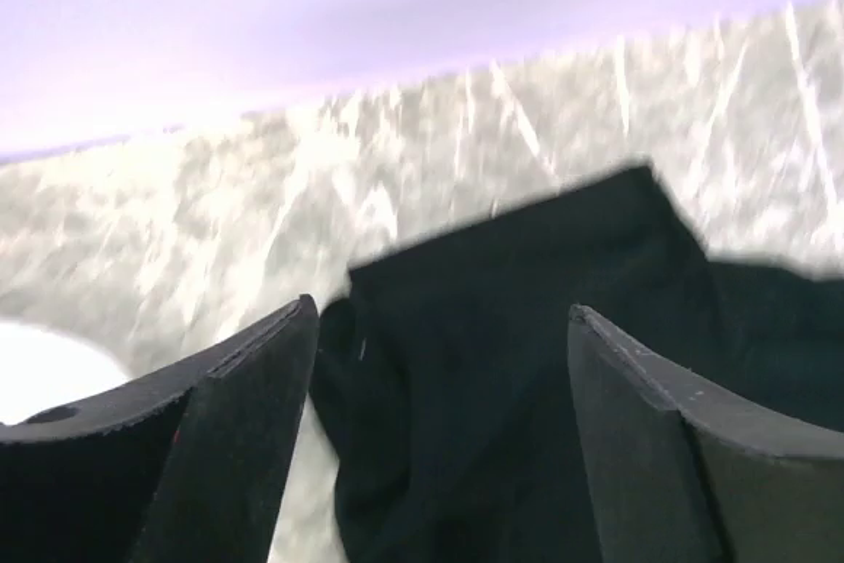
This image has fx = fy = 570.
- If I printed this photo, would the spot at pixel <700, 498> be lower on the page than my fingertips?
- yes
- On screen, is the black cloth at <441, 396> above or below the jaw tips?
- below
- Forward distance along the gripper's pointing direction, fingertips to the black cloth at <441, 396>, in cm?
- 4.1 cm
